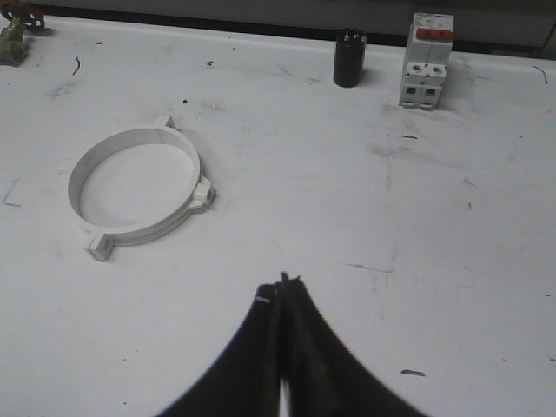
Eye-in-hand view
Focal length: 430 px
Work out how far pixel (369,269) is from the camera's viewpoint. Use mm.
Approximately 340 mm
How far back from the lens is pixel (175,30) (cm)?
Approximately 53.3 cm
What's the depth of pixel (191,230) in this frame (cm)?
Approximately 37.1 cm
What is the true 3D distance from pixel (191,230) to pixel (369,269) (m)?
Approximately 0.153 m
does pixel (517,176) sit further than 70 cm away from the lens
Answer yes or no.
No
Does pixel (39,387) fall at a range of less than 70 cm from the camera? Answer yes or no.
Yes
